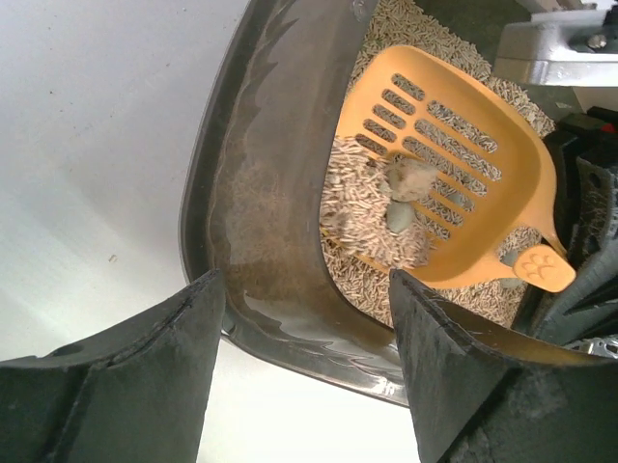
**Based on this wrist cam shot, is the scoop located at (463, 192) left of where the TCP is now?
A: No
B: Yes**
A

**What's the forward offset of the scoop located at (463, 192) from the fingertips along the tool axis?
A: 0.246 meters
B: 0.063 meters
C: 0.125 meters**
B

